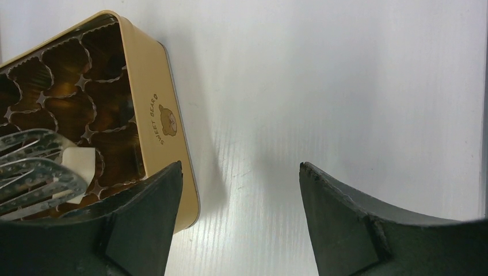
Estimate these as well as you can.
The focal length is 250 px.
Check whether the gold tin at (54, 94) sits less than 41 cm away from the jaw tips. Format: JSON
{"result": true}
